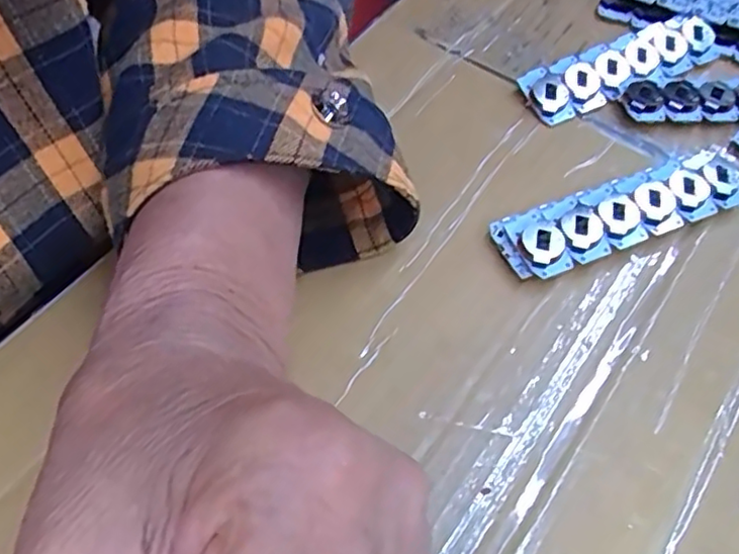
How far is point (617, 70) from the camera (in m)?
0.305
